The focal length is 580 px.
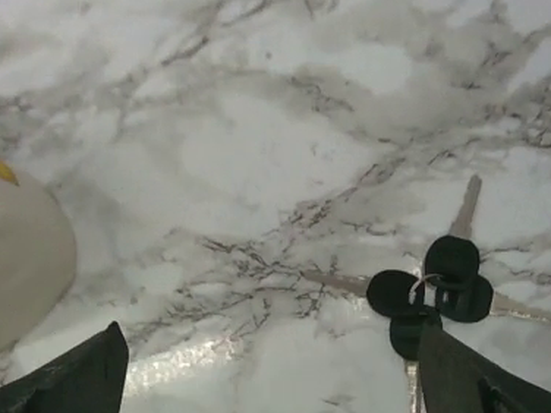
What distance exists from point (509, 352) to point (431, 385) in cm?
17.4

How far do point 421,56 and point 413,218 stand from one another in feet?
0.301

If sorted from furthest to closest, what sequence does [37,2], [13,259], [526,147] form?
1. [37,2]
2. [526,147]
3. [13,259]

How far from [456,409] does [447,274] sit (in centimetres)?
18.6

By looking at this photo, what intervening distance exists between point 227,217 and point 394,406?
0.135 metres

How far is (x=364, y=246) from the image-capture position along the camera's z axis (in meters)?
0.306

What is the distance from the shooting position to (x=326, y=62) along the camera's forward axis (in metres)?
0.332

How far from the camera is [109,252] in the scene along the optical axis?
32.6 cm

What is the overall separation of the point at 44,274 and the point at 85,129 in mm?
93

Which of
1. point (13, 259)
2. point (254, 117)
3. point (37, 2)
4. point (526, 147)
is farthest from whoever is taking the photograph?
point (37, 2)

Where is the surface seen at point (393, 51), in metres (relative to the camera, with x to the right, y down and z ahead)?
(0.066, -0.085, 0.328)

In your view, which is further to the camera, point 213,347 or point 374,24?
point 374,24

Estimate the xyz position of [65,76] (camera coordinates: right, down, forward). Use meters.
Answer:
(-0.125, -0.076, 0.355)

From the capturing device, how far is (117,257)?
1.065 ft

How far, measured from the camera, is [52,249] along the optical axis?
0.987 ft

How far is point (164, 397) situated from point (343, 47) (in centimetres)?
21.7

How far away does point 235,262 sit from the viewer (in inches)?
12.36

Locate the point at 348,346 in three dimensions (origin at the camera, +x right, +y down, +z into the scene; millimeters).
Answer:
(38, 73, 295)

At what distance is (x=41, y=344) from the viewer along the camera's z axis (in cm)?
31.9

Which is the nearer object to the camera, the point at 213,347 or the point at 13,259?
the point at 13,259

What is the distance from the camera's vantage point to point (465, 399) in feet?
0.337

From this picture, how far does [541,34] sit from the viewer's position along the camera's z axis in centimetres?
31.8
